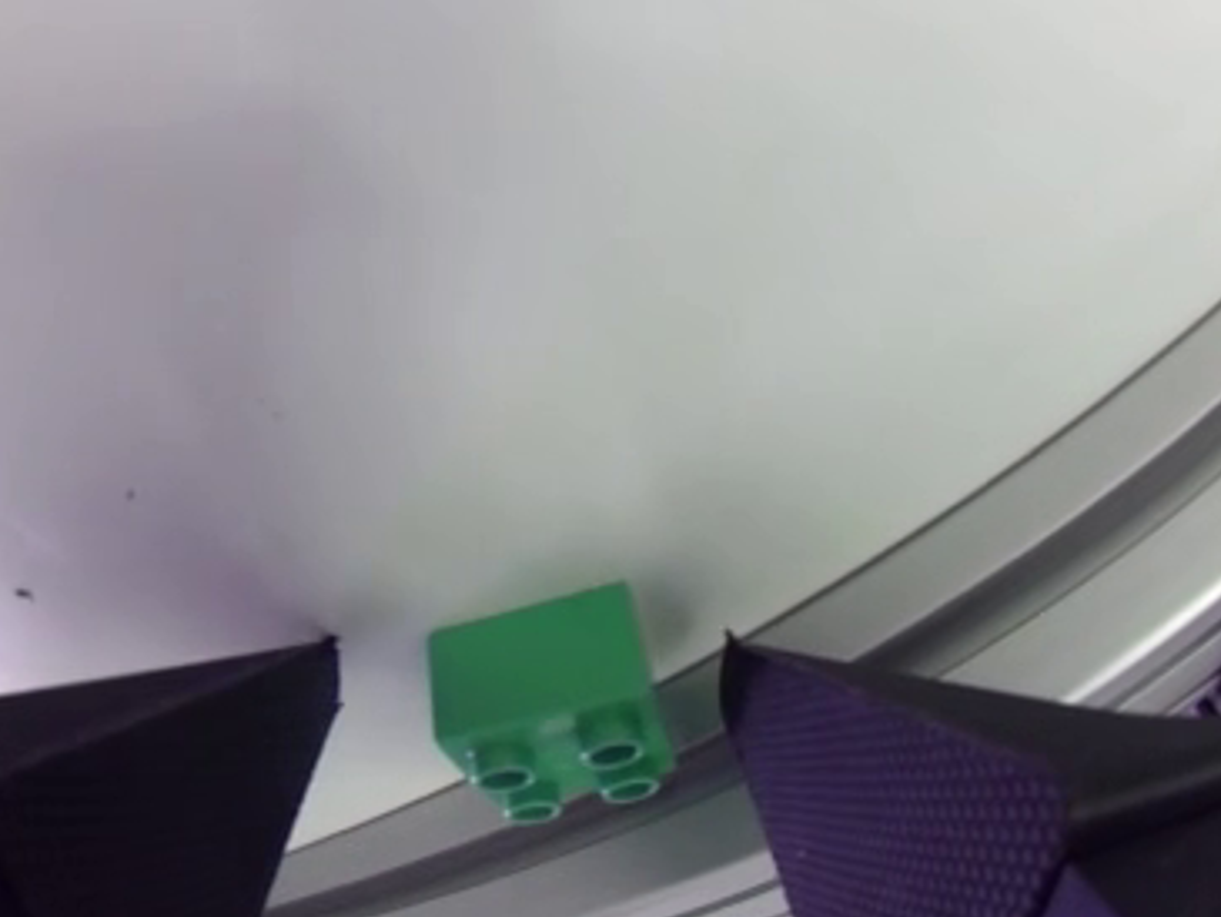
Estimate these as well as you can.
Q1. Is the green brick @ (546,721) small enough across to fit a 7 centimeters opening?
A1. yes

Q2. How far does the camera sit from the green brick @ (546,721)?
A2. 0.099 meters

